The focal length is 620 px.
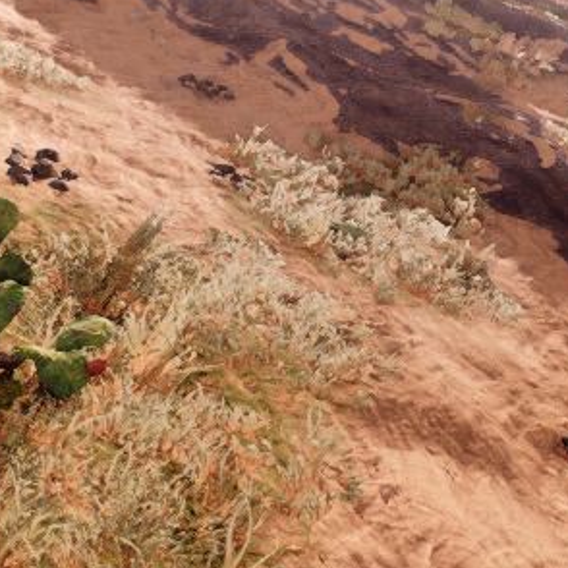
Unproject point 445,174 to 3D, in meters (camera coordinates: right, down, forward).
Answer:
(1.91, -1.28, 7.03)

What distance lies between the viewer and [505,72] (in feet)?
31.0

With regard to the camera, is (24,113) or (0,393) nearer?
(0,393)

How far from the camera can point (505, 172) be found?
7.29m

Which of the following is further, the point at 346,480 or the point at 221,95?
the point at 221,95

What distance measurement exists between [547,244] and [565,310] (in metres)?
1.31

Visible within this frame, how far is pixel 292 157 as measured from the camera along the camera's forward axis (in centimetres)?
606

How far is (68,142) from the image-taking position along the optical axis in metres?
4.76

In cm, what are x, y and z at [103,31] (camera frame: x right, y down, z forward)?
(-219, -313, 777)

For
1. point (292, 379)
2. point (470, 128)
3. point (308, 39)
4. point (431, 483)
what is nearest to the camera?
point (431, 483)

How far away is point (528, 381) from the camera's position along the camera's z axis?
13.7 ft

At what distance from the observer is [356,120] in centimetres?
779

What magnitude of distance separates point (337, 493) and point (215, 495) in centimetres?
45

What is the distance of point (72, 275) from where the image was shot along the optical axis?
10.3 ft

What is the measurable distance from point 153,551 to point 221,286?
5.32 ft

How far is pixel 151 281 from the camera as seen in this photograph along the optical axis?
10.5ft

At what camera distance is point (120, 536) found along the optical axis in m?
2.08

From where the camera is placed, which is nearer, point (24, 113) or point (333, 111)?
point (24, 113)

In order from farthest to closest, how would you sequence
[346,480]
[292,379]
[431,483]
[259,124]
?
1. [259,124]
2. [292,379]
3. [431,483]
4. [346,480]

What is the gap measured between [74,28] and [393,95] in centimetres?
405

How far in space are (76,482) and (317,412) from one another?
1.10 metres

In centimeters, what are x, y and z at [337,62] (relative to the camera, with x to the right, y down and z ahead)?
(76, -325, 873)

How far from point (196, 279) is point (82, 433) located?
1351 mm
